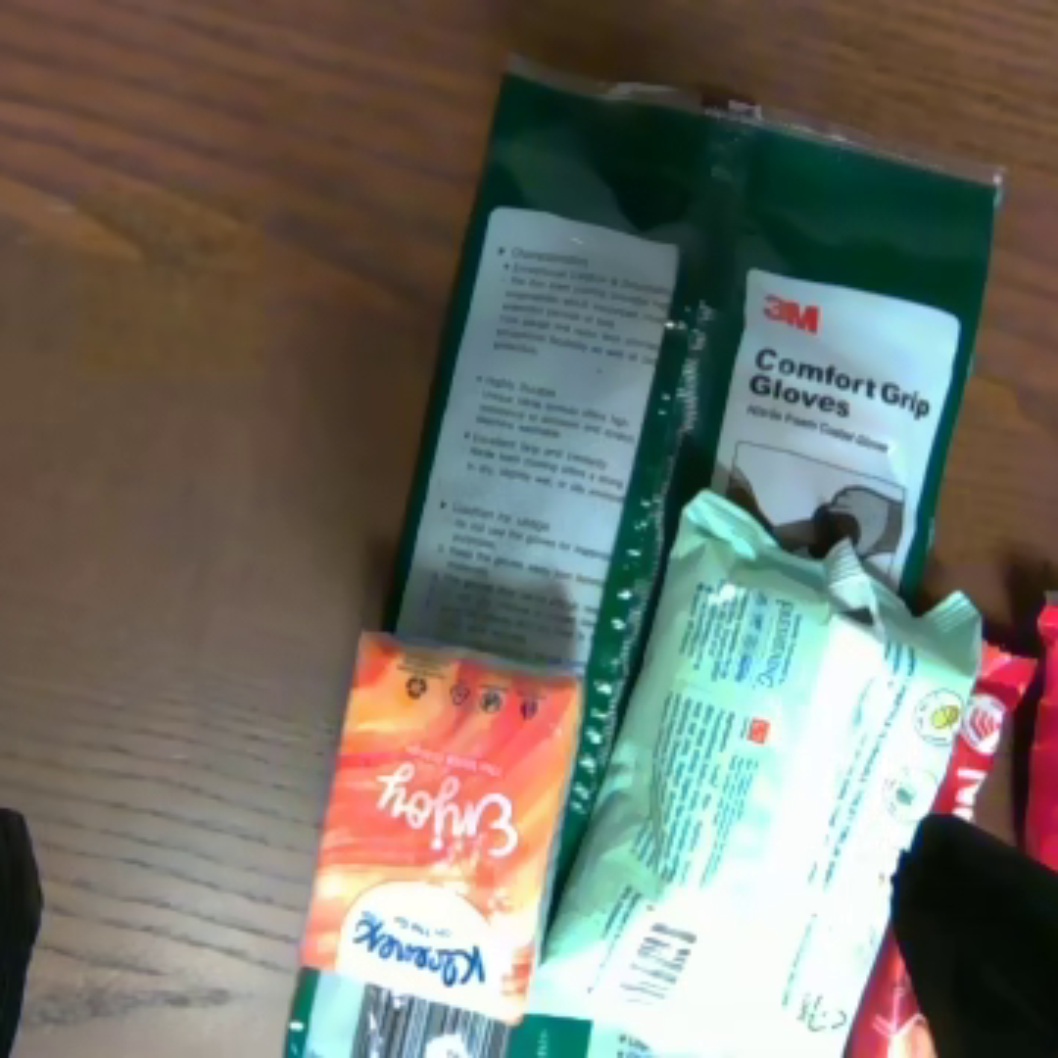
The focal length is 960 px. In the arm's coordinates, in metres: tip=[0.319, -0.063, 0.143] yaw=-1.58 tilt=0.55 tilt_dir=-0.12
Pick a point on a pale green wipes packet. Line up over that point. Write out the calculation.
Pale green wipes packet: at (800, 689)
Spot straight below the gripper: (418, 734)
Gap right in the picture ≈ 0.086 m
Gap up in the picture ≈ 0.010 m
Picture right, in the arm's axes = (cos(yaw), sin(yaw)) = (cos(-1.58), sin(-1.58)) = (-0.009, -1.000)
Picture up, in the arm's axes = (-sin(yaw), cos(yaw)) = (1.000, -0.009)
Move = gap right × picture right + gap up × picture up = 0.086 × (-0.009, -1.000) + 0.010 × (1.000, -0.009) = (0.009, -0.086) m
Goal = tip + move = (0.319, -0.063) + (0.009, -0.086) = (0.328, -0.149) m
Length of the move = √(0.009² + (-0.086)²) = 0.086 m
Lined up already (within 0.02 m)? 0.086 ≥ 0.02, so no
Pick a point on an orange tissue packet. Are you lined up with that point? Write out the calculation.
Orange tissue packet: at (456, 759)
Spot straight below the gripper: (418, 734)
Gap right in the picture ≈ 0.008 m
Gap up in the picture ≈ -0.005 m
Picture right, in the arm's axes = (cos(yaw), sin(yaw)) = (cos(-1.58), sin(-1.58)) = (-0.009, -1.000)
Picture up, in the arm's axes = (-sin(yaw), cos(yaw)) = (1.000, -0.009)
Move = gap right × picture right + gap up × picture up = 0.008 × (-0.009, -1.000) + (-0.005) × (1.000, -0.009) = (-0.005, -0.008) m
Goal = tip + move = (0.319, -0.063) + (-0.005, -0.008) = (0.314, -0.071) m
Length of the move = √((-0.005)² + (-0.008)²) = 0.009 m
Lined up (within 0.02 m)? 0.009 < 0.02, so yes
